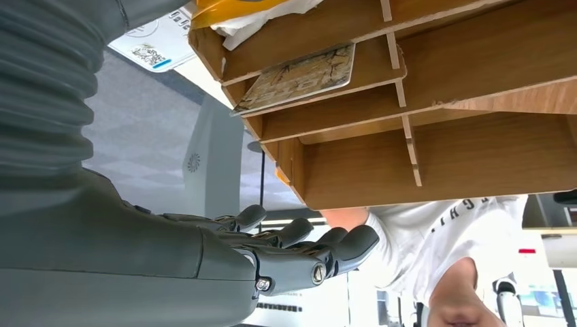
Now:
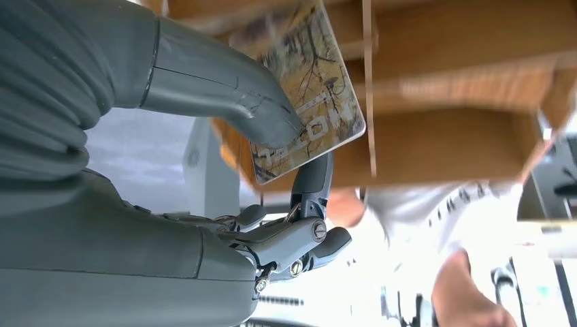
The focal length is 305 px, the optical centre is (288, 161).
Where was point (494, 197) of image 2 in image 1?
[499, 205]
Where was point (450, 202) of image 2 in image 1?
[453, 210]
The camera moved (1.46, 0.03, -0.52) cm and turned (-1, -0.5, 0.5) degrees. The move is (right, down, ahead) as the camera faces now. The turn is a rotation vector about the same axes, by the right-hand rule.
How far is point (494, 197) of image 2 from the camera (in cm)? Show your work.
Same point in image 1: (499, 205)
Lens distortion: small
Without the rotation = (499, 205) rotated by (1, 0.5, -0.5) degrees = (503, 198)
Disparity in x = 503 − 494 = 9 px, too small to triangulate
Depth by eye ≈ 68.2 cm
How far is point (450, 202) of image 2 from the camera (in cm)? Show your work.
Same point in image 1: (453, 210)
Lens distortion: small
Without the rotation = (453, 210) rotated by (1, 0.5, -0.5) degrees = (456, 203)
Disparity in x = 456 − 450 = 6 px, too small to triangulate
Depth by eye ≈ 68.5 cm
